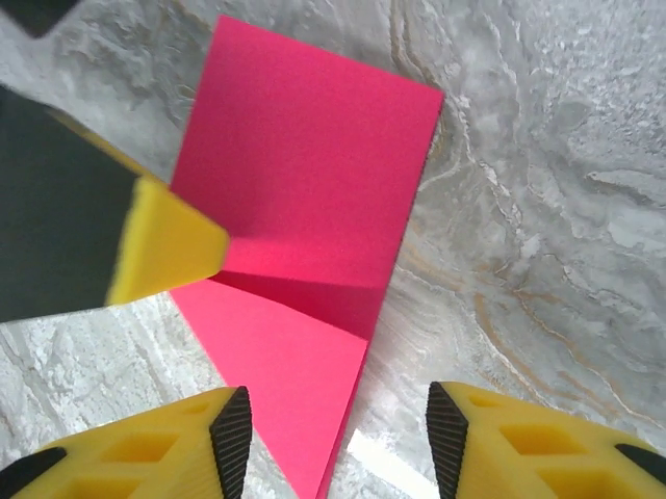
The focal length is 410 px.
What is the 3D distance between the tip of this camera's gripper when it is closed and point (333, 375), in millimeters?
78

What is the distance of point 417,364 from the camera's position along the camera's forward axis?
16.7 centimetres

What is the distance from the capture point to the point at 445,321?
0.540 feet

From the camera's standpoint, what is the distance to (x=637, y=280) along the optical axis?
0.462ft

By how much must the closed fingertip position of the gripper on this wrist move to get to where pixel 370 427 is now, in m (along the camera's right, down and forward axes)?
(0.015, 0.041, 0.080)

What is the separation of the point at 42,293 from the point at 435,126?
148mm

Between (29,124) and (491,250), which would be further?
(491,250)

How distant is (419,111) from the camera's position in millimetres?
166

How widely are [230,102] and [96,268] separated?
84 millimetres

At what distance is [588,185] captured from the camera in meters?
0.149

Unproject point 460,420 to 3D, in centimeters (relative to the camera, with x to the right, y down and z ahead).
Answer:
(2.2, 3.0, 7.2)

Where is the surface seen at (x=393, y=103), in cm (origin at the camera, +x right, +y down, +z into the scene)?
(2.4, -6.0, 16.4)

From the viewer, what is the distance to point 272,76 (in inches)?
6.19

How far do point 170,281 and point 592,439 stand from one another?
0.108m

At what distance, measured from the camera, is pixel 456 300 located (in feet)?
0.537

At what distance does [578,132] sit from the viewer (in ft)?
0.498

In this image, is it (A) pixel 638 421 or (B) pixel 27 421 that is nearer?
(A) pixel 638 421

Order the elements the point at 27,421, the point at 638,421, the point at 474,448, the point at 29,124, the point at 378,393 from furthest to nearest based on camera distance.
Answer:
1. the point at 27,421
2. the point at 378,393
3. the point at 638,421
4. the point at 29,124
5. the point at 474,448

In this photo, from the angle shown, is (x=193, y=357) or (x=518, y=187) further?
(x=193, y=357)

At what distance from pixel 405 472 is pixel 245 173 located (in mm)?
138

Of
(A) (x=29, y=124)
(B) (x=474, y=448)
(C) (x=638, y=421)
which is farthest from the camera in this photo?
(C) (x=638, y=421)

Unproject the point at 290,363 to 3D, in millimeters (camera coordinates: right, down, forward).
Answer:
(-18, 47, 168)

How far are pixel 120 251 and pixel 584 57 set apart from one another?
0.174 m

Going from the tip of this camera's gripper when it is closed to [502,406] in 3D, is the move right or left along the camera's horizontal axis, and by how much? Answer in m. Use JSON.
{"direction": "right", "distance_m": 0.030}

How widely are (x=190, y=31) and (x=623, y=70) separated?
214mm

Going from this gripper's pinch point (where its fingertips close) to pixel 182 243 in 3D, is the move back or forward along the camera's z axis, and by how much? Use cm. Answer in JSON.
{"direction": "forward", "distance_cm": 2.8}

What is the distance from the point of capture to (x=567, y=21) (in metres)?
0.156
